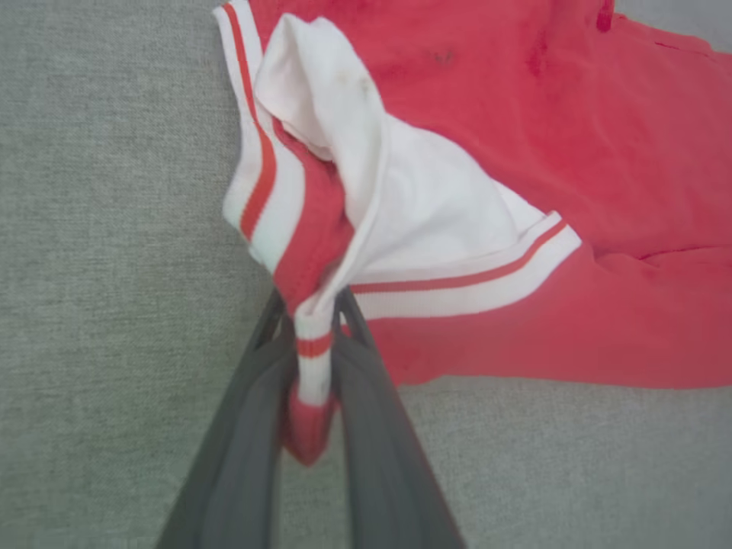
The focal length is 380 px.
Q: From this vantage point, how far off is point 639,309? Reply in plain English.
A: Close to 7.2 inches.
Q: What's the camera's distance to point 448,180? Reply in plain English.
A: I'd estimate 4.7 inches.
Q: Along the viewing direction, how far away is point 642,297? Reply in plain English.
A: The depth is 7.3 inches.
